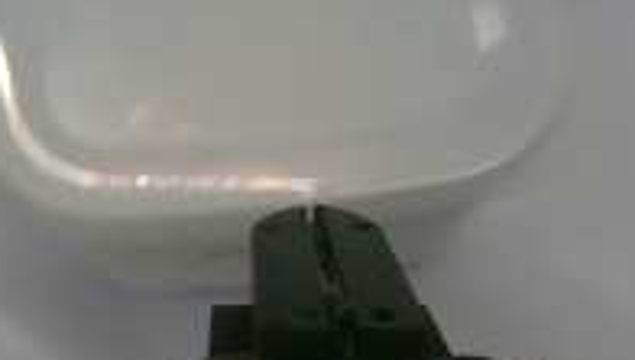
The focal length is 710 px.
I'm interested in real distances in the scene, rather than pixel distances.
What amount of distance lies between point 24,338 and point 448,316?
107 millimetres

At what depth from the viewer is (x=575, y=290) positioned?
181 millimetres

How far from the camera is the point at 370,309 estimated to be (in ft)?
0.267

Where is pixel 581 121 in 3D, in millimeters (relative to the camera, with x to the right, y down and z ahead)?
(71, -16, 201)

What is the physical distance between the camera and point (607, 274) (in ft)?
0.601

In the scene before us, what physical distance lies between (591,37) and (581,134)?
3.2 centimetres

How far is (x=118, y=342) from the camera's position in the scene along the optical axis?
17.1 centimetres

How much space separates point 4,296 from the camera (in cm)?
17.3

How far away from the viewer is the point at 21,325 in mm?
170

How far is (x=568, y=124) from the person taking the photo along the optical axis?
0.657 feet

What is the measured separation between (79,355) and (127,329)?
0.014 m

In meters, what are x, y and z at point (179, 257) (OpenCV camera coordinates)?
(-0.036, 0.020, 0.180)

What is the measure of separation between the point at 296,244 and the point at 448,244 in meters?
0.090

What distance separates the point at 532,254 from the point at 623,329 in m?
0.028

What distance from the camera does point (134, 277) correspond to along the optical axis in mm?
178

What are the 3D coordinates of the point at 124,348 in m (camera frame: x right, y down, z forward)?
(-0.048, 0.042, 0.170)

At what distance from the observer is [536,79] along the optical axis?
0.670 feet

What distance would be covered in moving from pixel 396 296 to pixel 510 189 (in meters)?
0.115
